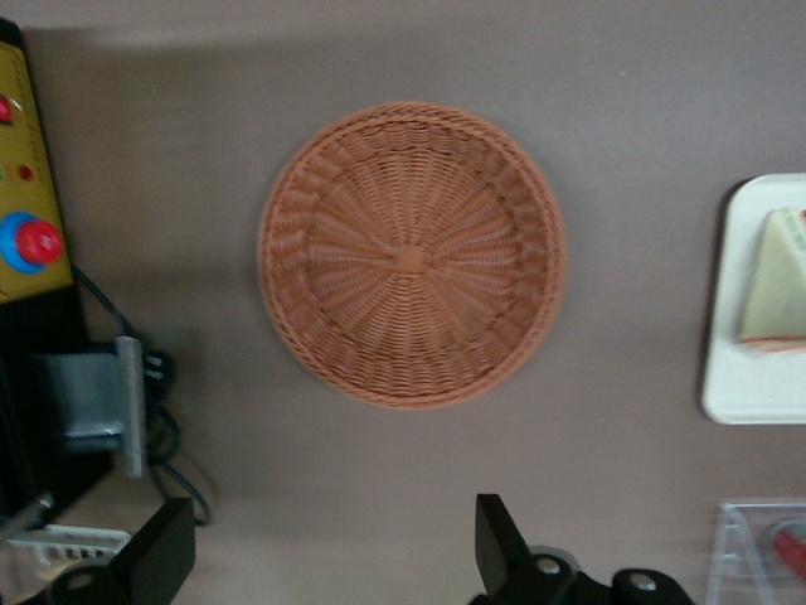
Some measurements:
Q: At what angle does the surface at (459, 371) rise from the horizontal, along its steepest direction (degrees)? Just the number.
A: 50
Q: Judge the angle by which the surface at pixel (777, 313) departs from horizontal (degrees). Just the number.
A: 35
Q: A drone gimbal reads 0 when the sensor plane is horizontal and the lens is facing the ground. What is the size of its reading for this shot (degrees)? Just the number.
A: 13
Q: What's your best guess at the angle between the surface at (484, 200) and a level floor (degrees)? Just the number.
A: 4
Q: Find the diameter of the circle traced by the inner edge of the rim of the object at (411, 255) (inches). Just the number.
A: 11
